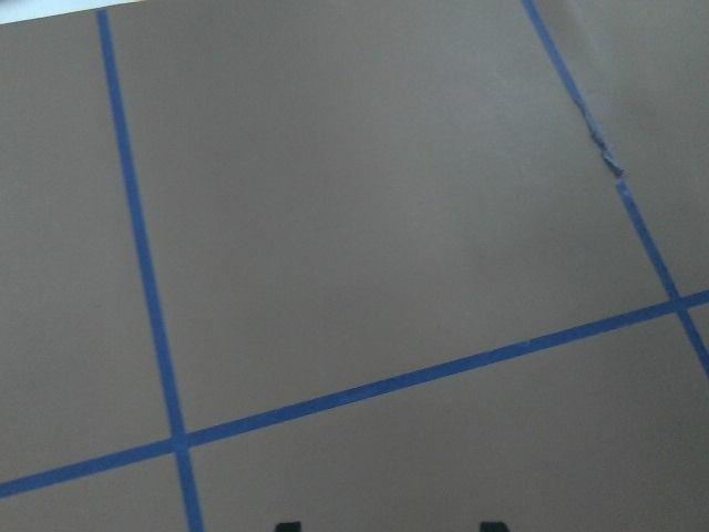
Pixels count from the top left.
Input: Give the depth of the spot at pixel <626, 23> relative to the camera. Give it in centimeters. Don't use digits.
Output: fifty-one centimetres
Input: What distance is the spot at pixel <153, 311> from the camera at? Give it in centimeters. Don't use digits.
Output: thirty-eight centimetres
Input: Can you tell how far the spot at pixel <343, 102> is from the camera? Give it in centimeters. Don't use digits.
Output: forty-six centimetres
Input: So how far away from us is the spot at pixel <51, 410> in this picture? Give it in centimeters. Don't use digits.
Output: thirty-six centimetres
